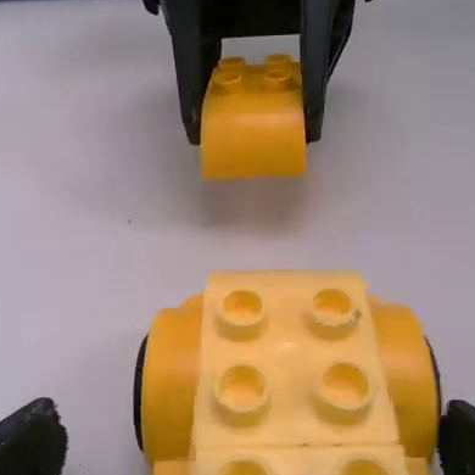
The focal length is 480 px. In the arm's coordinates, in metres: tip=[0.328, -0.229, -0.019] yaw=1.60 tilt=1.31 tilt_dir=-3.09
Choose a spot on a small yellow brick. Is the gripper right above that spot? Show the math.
Small yellow brick: pixel (253, 140)
Spot straight below the gripper: (248, 426)
Offset right in the picture: about 0.004 m
Offset up in the picture: about 0.079 m
Picture right, in the arm's axes = (cos(yaw), sin(yaw)) = (cos(1.60), sin(1.60)) = (-0.029, 1.000)
Picture up, in the arm's axes = (-sin(yaw), cos(yaw)) = (-1.000, -0.029)
Move = offset right * picture right + offset up * picture up = 0.004 * (-0.029, 1.000) + 0.079 * (-1.000, -0.029) = (-0.079, 0.002) m
New position = tip + move = (0.328, -0.229) + (-0.079, 0.002) = (0.249, -0.227) m
Length of the move = sqrt((-0.079)^2 + 0.002^2) = 0.079 m
Lined up (within 0.02 m)? 0.079 >= 0.02, so no
